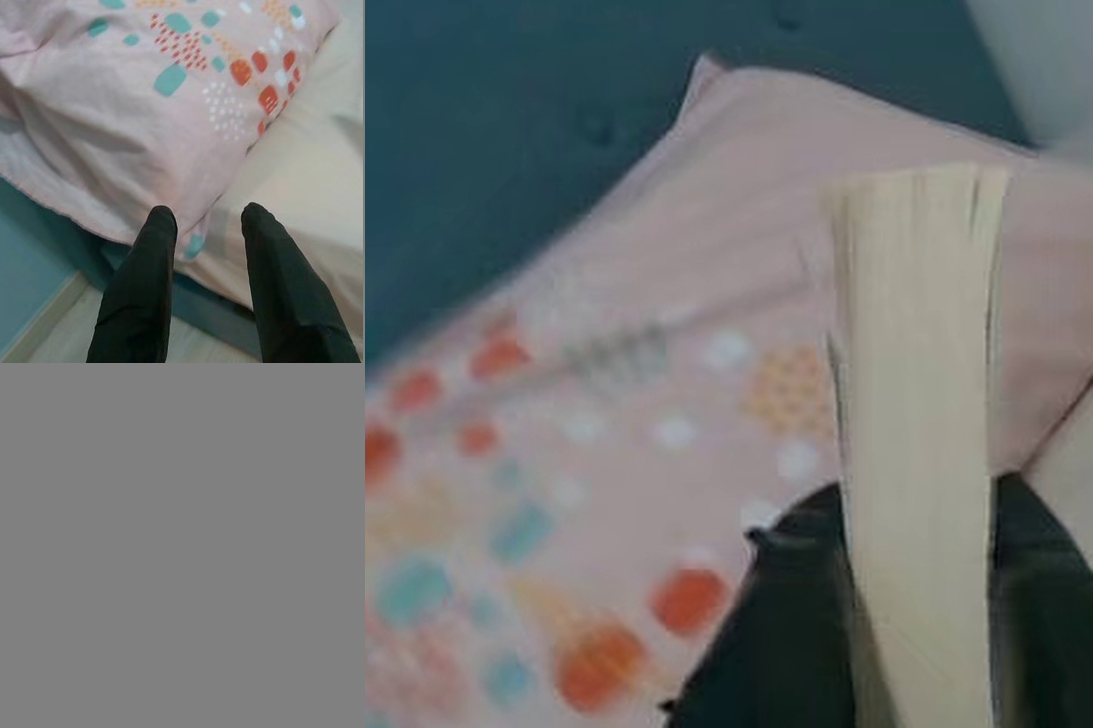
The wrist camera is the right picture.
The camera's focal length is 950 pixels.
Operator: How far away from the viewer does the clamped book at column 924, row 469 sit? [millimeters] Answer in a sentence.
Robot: Measured from the camera, the clamped book at column 924, row 469 is 89 millimetres away.
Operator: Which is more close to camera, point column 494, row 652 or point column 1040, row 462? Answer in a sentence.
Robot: Between point column 494, row 652 and point column 1040, row 462, the lens is nearest to point column 494, row 652.
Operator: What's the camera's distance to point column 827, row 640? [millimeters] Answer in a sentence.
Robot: The scene depth at point column 827, row 640 is 76 millimetres.
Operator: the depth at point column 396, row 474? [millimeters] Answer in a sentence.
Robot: The camera sees point column 396, row 474 at a depth of 452 millimetres.
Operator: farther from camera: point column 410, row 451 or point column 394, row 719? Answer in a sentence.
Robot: Comparing how far point column 410, row 451 and point column 394, row 719 are from the camera, the farther is point column 410, row 451.
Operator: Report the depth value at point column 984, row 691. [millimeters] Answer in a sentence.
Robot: The camera is separated from point column 984, row 691 by 78 millimetres.
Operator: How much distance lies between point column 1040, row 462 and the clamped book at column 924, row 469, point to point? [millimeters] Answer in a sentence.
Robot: Taking depth into account, point column 1040, row 462 and the clamped book at column 924, row 469 are 401 millimetres apart.
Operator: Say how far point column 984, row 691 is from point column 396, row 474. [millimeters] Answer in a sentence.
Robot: Taking depth into account, point column 984, row 691 and point column 396, row 474 are 413 millimetres apart.
